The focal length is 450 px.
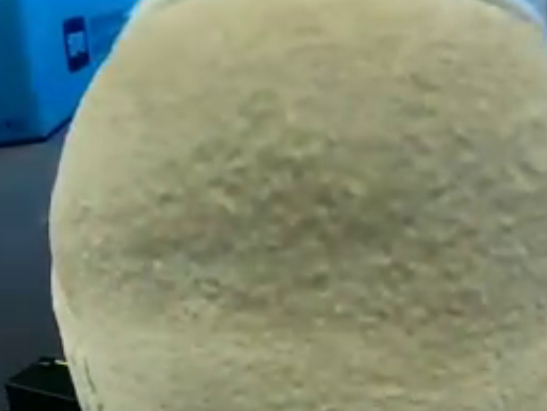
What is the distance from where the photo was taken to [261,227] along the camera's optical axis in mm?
45

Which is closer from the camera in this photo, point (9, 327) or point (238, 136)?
point (238, 136)

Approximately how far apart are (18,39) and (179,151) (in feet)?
1.242

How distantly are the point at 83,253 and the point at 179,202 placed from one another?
0.015 metres

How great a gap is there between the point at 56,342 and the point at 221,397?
143mm

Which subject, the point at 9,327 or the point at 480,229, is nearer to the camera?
the point at 480,229

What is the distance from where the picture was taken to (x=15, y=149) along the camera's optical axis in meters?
0.362

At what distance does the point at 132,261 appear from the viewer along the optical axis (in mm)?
49

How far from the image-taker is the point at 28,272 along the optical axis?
201 millimetres

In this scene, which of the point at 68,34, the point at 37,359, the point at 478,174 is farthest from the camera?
the point at 68,34

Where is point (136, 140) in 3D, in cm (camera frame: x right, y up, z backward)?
(-1.5, 0.7, -4.6)

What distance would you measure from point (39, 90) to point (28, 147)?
0.171 ft

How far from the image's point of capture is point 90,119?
4.9 cm

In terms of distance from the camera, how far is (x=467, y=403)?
1.81 inches

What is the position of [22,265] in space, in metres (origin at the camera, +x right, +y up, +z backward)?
(-0.132, -0.033, -0.207)

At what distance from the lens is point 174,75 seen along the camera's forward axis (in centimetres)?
4.4

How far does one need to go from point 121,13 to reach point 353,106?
614mm

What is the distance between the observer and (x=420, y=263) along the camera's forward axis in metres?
0.044

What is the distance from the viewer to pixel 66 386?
75mm

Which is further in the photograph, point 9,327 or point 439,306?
point 9,327

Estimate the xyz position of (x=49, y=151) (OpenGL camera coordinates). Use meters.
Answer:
(-0.195, 0.042, -0.352)

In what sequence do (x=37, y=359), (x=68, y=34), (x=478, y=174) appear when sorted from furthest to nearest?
1. (x=68, y=34)
2. (x=37, y=359)
3. (x=478, y=174)

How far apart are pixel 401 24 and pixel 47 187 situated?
303 mm
